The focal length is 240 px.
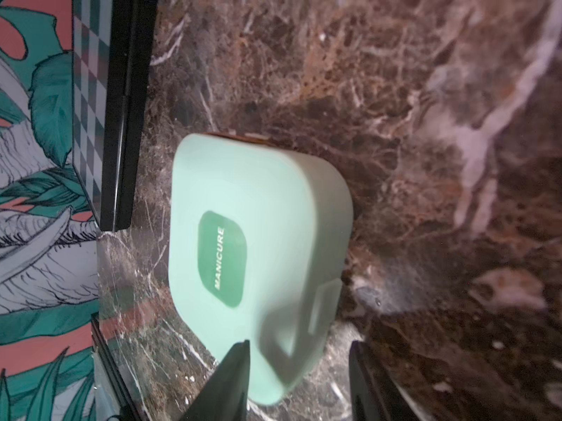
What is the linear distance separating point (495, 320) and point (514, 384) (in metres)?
0.018

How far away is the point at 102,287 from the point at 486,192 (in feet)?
1.698

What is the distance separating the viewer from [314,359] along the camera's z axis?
106mm

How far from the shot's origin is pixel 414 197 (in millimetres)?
81

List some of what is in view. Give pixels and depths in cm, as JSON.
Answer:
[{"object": "mint green case", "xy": [256, 255], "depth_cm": 9.6}, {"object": "black-and-grey checkerboard", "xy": [88, 109], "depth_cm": 26.3}]

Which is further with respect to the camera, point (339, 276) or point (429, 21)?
point (339, 276)

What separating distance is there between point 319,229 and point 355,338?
0.179 ft

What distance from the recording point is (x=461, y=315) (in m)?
0.073

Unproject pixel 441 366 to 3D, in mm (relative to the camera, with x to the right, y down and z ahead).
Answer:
(57, 52, 78)

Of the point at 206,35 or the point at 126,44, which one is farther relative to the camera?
the point at 126,44

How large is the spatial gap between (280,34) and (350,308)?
0.410 ft

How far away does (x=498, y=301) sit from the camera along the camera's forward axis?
0.066 metres

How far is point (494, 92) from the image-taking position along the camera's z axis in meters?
0.064

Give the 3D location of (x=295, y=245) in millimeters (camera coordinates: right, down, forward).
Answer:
(6, 12, 83)

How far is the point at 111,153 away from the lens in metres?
0.240

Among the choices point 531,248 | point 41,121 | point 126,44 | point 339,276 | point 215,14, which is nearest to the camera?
point 531,248

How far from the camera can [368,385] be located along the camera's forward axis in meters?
0.068

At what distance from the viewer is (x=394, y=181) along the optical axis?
85 mm
